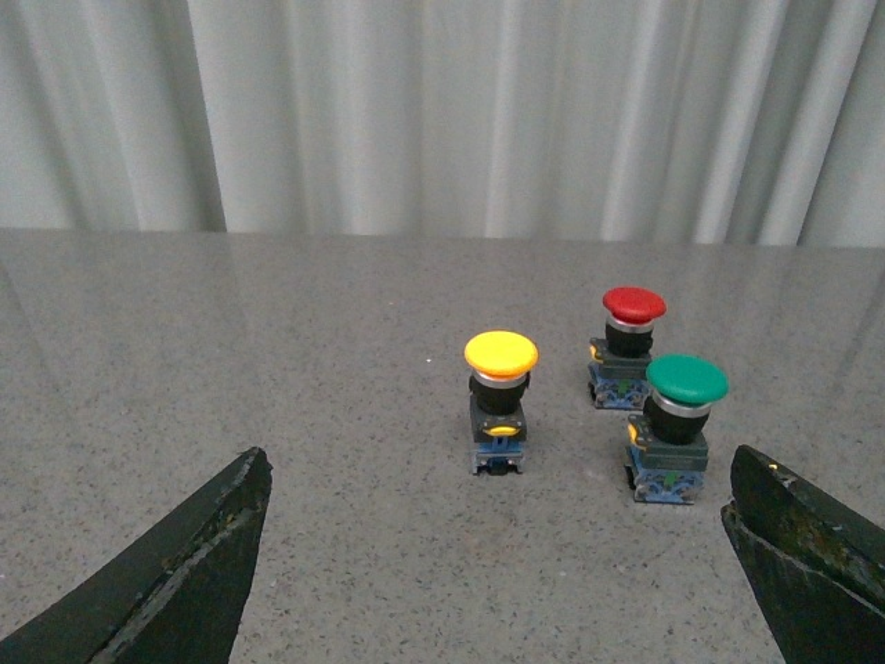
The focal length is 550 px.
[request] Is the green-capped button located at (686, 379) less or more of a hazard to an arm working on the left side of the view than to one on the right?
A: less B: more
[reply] A
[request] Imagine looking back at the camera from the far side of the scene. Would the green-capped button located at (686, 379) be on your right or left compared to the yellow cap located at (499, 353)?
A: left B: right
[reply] A
